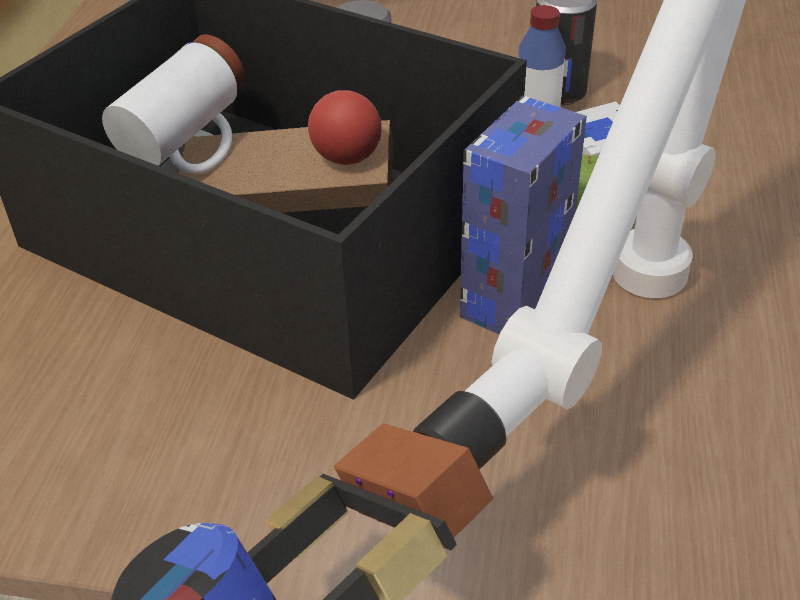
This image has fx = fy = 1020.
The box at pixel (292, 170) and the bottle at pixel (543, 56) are 311 millimetres apart.
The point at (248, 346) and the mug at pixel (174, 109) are 219 millimetres apart.
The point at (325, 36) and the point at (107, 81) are 225 millimetres apart.
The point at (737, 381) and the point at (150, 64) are 669 millimetres apart.
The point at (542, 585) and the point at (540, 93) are 574 millimetres apart.
